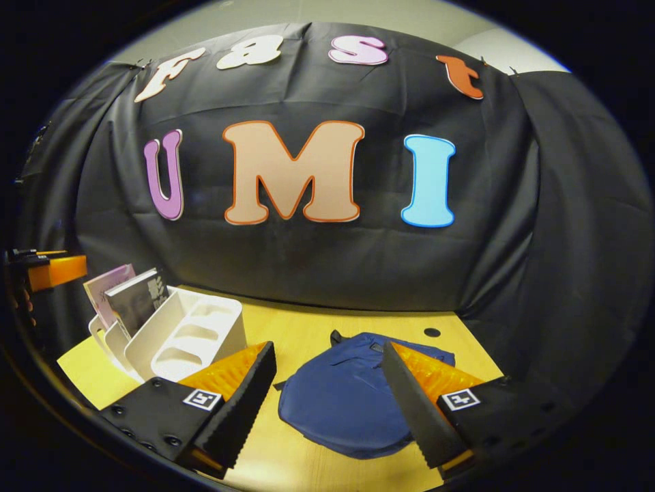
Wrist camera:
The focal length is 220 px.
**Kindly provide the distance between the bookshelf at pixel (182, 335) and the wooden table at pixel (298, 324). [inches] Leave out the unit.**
13.7

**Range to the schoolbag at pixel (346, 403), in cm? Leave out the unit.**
27.9

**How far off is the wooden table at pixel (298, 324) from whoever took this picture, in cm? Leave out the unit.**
57.8

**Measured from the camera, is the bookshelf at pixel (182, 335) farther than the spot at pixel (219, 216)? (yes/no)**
No

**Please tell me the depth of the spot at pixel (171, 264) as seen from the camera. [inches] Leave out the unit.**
23.8

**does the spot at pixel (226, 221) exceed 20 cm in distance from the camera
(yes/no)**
Yes

